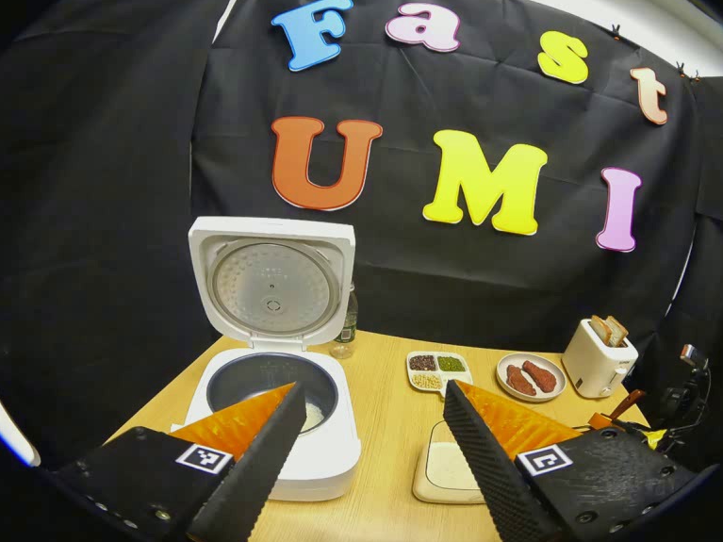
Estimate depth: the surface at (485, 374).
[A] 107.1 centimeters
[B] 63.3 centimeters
B
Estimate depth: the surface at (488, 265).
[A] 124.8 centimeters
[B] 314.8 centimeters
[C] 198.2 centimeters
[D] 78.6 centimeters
D
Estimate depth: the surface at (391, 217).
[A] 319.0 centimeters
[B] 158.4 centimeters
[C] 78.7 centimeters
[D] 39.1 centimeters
C
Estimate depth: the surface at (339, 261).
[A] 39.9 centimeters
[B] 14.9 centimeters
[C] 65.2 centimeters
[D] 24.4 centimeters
A
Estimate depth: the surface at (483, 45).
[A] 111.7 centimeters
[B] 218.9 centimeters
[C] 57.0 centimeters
C
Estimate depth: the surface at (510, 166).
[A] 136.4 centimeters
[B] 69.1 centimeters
B
